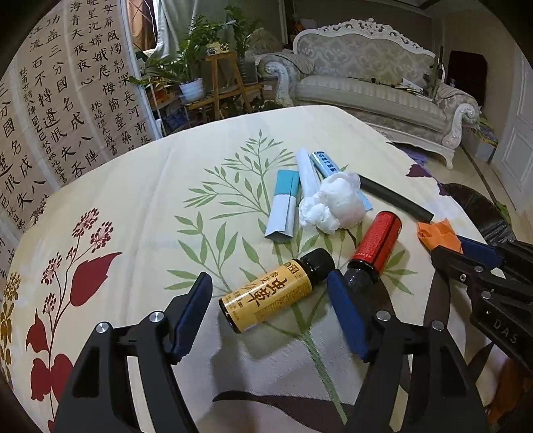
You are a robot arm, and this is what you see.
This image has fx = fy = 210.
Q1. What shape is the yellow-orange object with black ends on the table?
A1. A cylinder

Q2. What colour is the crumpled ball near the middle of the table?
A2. The crumpled ball is white.

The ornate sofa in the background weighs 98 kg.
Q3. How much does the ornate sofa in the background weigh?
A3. The sofa weighs 98 kg.

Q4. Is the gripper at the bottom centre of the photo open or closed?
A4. The gripper is open.

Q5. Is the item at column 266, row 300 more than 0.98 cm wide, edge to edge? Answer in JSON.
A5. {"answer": true}

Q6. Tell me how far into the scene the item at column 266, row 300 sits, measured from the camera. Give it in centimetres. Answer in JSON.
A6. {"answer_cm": 10.5}

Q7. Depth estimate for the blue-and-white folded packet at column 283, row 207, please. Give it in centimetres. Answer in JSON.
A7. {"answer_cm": 16.1}

